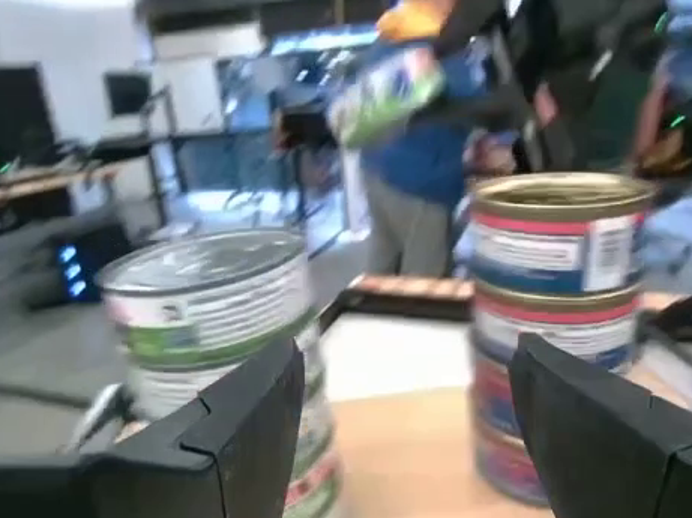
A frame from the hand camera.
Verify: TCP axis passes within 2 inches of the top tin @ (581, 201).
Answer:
No.
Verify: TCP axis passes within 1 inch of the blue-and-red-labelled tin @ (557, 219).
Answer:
No.
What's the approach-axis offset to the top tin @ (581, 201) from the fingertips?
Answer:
4 inches.
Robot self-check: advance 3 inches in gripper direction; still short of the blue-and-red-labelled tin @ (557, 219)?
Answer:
Yes.
